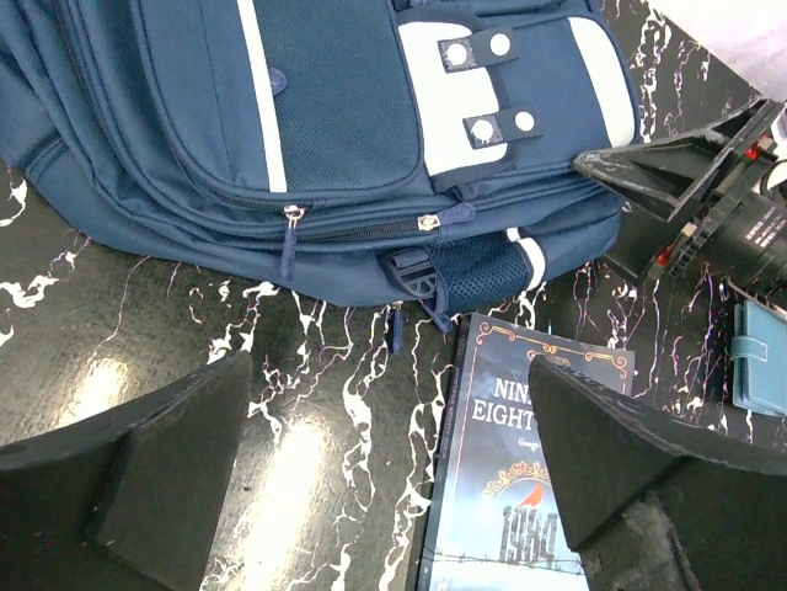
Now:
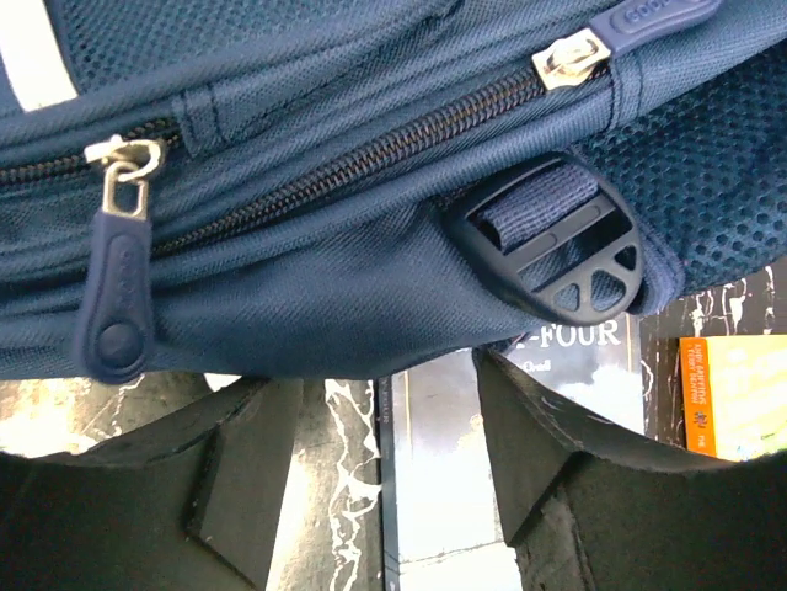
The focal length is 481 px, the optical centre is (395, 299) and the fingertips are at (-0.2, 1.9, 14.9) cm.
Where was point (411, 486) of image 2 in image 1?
[452, 505]
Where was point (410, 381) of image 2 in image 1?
[464, 434]
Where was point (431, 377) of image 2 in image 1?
[477, 435]
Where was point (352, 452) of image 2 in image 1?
[417, 473]
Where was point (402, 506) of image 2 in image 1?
[443, 517]
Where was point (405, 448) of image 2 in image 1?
[453, 479]
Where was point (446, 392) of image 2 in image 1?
[486, 448]
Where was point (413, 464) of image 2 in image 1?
[456, 491]
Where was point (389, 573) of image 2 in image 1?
[425, 561]
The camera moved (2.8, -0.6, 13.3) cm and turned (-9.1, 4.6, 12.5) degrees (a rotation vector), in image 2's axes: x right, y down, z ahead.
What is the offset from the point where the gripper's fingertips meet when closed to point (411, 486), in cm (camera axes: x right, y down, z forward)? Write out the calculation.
In image 1: (452, 505)
Lens distortion: small
With the camera's turn undone = (452, 505) rotated by (9.1, -4.6, -12.5) degrees = (444, 407)
Shift in y = 407 - 486 = -79 px
Pixels from centre = 407 - 299 = 108 px
Depth = (focal length * move down - pixels from centre * move ahead) / shift = (481 * (-0.6) - 108 * 13.3) / (-79) = (-288.6 - 1436.4) / (-79) = -1725 / (-79) = 21.8 cm
Right of the camera = (x - centre x) * depth / focal length = (411 - 395) * 21.8 / 481 = 0.7 cm
Down from the camera = (y - centre y) * depth / focal length = (486 - 299) * 21.8 / 481 = 8.5 cm
From the fingertips = (right, down, depth) - fingertips = (0.7, 8.5, 21.8) - (-0.2, 1.9, 14.9) = (0.9, 6.6, 6.9) cm
Between the fingers? no
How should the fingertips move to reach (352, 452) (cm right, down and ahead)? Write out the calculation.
In image 1: (417, 473)
Lens distortion: small
With the camera's turn undone = (417, 473) rotated by (9.1, -4.6, -12.5) degrees = (406, 387)
Shift in y = 387 - 452 = -65 px
Pixels from centre = 387 - 299 = 88 px
Depth = (focal length * move down - pixels from centre * move ahead) / shift = (481 * (-0.6) - 88 * 13.3) / (-65) = (-288.6 - 1170.4) / (-65) = -1459 / (-65) = 22.4 cm
Right of the camera = (x - centre x) * depth / focal length = (352 - 395) * 22.4 / 481 = -2.0 cm
Down from the camera = (y - centre y) * depth / focal length = (452 - 299) * 22.4 / 481 = 7.1 cm
From the fingertips = (right, down, depth) - fingertips = (-2.0, 7.1, 22.4) - (-0.2, 1.9, 14.9) = (-1.8, 5.2, 7.5) cm
Between the fingers? no
